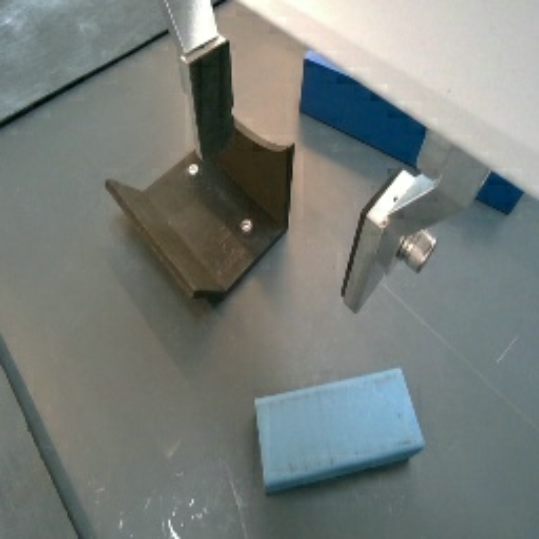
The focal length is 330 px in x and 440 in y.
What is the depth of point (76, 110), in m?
0.377
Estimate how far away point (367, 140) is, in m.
0.352
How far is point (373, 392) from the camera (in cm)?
21.3
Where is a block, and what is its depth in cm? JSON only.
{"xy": [333, 430], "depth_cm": 20.2}
